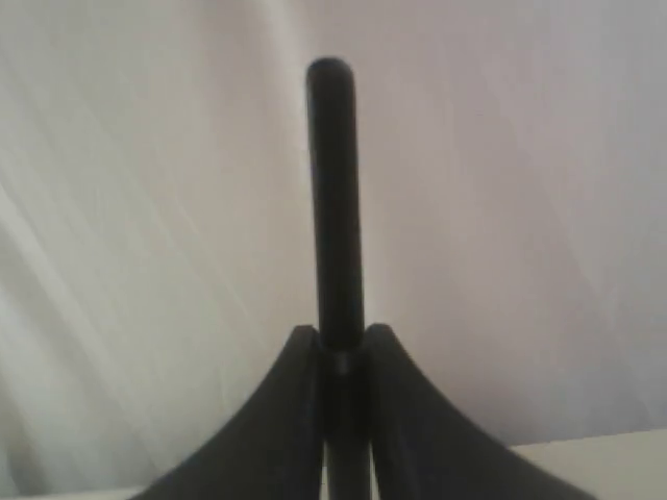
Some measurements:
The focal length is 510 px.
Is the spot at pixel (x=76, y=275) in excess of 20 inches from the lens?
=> Yes.
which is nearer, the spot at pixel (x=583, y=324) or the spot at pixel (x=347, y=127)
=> The spot at pixel (x=347, y=127).
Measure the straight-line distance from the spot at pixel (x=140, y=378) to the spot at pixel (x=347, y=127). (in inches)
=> 38.4 inches.
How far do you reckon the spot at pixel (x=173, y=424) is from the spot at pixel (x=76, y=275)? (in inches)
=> 12.8 inches.
